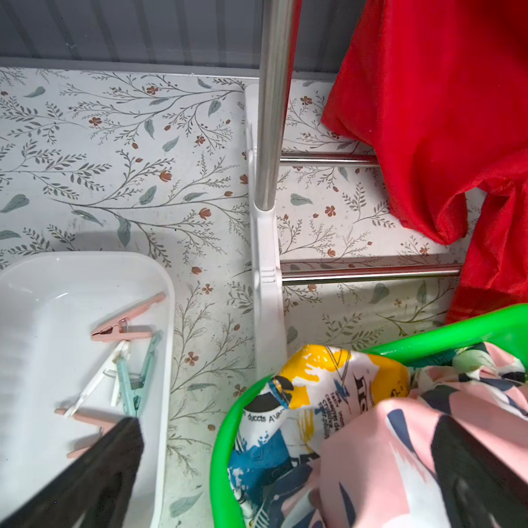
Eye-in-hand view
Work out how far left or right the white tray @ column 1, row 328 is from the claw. Left 0.258 m
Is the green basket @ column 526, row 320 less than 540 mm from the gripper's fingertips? Yep
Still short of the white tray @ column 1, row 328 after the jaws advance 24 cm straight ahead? Nope
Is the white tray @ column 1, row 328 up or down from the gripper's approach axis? Down
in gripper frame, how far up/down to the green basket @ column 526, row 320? Down 0.090 m
